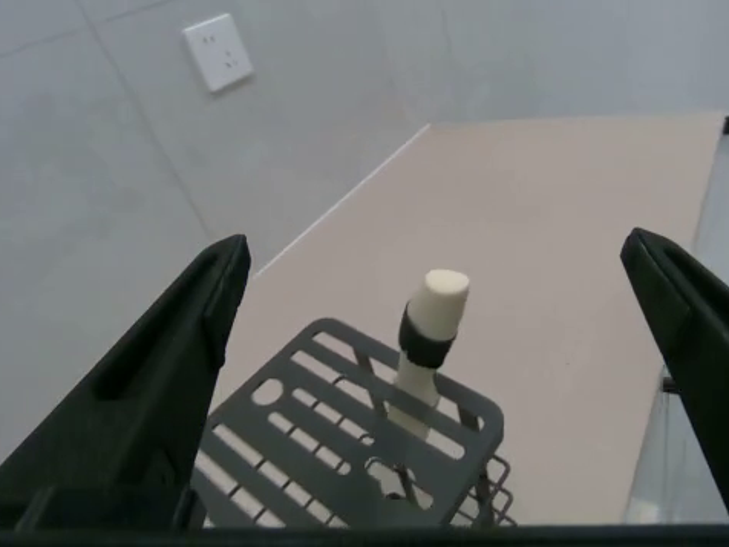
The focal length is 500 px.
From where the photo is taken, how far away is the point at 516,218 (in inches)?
30.65

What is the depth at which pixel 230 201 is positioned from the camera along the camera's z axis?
802 millimetres

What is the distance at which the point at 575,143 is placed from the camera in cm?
92.8

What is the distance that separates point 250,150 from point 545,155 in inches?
20.86

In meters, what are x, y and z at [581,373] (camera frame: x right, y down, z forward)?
(0.219, 0.101, 0.492)

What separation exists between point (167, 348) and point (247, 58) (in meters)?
0.822

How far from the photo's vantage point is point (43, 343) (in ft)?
1.976

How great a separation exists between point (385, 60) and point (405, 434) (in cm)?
104.4

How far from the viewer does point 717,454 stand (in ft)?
0.294

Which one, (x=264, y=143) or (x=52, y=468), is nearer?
(x=52, y=468)

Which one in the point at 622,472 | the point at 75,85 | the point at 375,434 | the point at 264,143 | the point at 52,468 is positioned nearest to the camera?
the point at 52,468

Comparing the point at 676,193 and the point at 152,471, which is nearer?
the point at 152,471

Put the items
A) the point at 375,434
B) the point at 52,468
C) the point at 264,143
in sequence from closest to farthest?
the point at 52,468, the point at 375,434, the point at 264,143

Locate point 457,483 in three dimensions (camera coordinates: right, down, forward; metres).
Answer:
(0.040, 0.090, 0.212)

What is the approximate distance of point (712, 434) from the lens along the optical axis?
0.300 ft

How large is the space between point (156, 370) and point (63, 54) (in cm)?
66.6

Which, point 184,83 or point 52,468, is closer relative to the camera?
point 52,468

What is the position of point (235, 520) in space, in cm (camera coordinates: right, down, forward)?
(-5.8, 11.1, 23.0)

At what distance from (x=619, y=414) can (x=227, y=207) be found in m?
0.613

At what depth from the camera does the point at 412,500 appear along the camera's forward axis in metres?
0.214

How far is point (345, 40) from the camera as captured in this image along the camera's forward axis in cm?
101.4

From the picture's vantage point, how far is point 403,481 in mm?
221

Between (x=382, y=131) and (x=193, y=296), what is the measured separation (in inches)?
41.89
